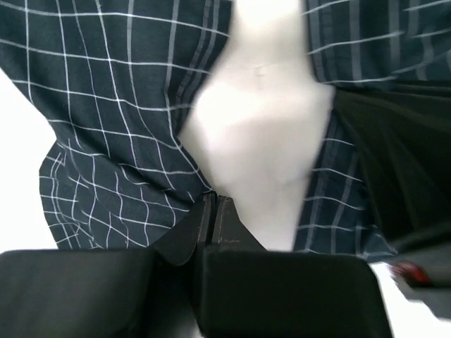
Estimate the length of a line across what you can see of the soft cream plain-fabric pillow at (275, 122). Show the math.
Actual size ≈ 6.9 cm
Edge pixels: (196, 99), (324, 136)
Size in pixels = √((324 - 196)² + (136 - 99)²) = 133 px
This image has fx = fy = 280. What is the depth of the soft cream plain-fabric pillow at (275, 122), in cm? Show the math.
Depth = focal length · actual size / size in pixels = 280 · 6.9 / 133 = 14.5 cm
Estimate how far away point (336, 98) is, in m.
0.136
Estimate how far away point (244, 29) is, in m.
0.124
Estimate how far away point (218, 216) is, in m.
0.110
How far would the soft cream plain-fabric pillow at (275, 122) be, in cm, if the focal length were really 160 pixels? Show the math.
Depth = focal length · actual size / size in pixels = 160 · 6.9 / 133 = 8.3 cm
